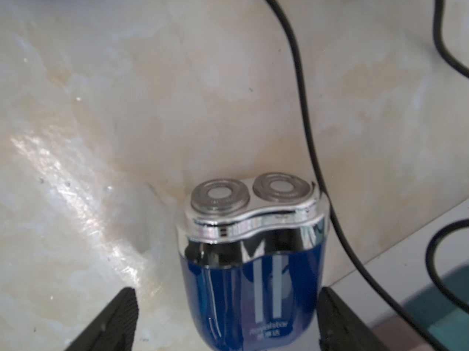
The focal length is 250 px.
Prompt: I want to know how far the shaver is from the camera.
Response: 8.0 centimetres from the camera.

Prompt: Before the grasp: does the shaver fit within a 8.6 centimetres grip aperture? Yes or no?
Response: yes

